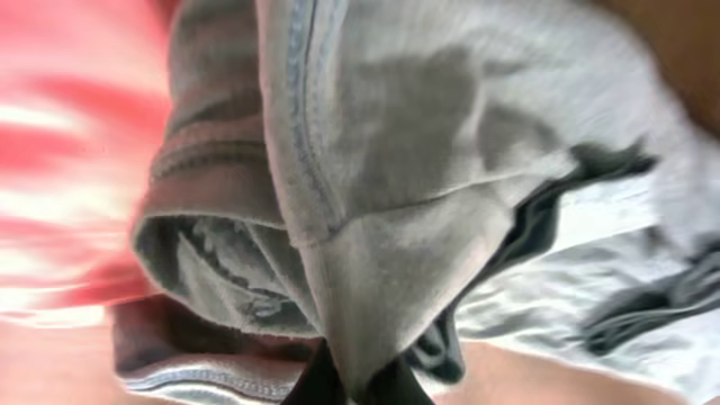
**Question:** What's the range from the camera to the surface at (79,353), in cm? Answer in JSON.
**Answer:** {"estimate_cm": 23.6}

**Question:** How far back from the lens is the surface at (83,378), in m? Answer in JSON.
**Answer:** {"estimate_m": 0.247}

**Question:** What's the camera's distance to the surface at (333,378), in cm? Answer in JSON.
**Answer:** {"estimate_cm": 6.4}

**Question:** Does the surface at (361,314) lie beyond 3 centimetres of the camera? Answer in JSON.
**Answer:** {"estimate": true}

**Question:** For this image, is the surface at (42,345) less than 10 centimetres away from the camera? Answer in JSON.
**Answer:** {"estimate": false}

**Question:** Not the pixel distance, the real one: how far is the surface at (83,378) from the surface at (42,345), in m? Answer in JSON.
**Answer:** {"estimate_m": 0.037}

